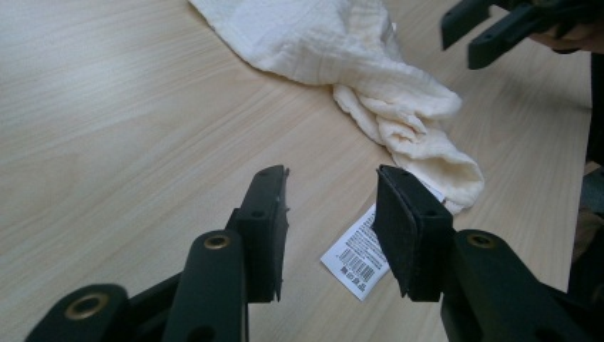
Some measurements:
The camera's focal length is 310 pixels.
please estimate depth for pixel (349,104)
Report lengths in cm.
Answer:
23.5 centimeters
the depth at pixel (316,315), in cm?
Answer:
14.5 centimeters
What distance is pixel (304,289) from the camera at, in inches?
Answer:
5.9 inches
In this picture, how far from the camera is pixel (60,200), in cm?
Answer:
15.2 centimeters
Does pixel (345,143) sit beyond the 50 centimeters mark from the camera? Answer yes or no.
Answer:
No
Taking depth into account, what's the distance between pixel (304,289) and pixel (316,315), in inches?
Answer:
0.5 inches
